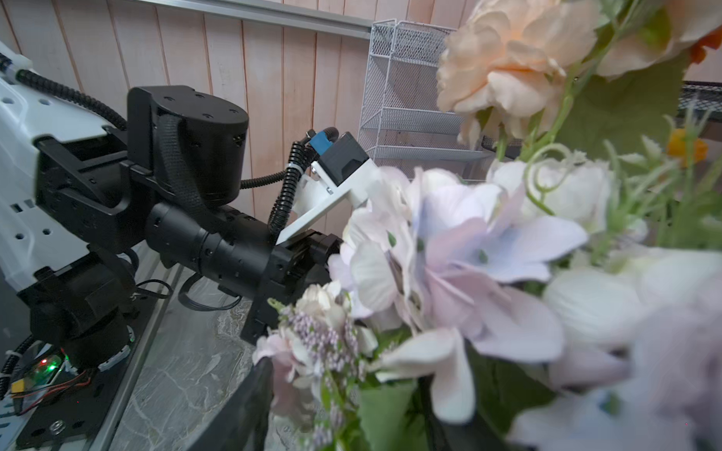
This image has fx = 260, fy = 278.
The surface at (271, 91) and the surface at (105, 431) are 54.8 cm apart.
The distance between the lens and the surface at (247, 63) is 48.9 cm.
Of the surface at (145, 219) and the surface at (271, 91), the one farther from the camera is the surface at (271, 91).
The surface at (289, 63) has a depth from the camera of 51.1 cm.
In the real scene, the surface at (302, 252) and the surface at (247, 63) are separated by 47.4 cm, point to point.
